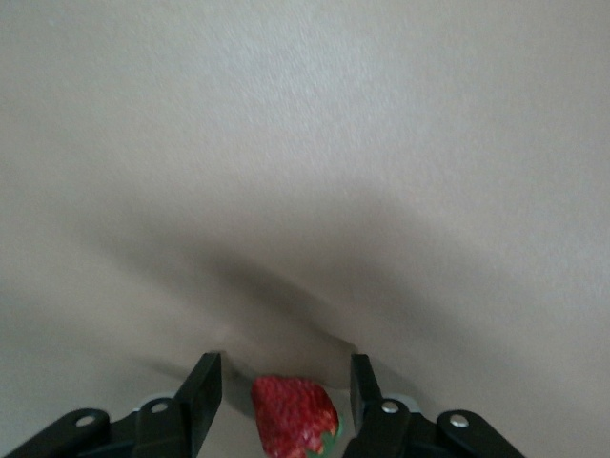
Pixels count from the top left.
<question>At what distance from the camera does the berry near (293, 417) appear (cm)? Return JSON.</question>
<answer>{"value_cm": 14.3}</answer>
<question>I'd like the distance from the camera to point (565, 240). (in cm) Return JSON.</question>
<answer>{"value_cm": 14.2}</answer>
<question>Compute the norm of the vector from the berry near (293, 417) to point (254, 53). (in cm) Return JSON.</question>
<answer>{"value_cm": 13.8}</answer>
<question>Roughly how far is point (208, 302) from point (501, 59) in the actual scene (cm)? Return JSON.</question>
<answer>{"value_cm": 14.4}</answer>
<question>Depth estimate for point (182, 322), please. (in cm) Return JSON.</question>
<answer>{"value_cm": 15.0}</answer>
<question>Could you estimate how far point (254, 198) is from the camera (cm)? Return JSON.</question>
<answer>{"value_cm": 14.2}</answer>
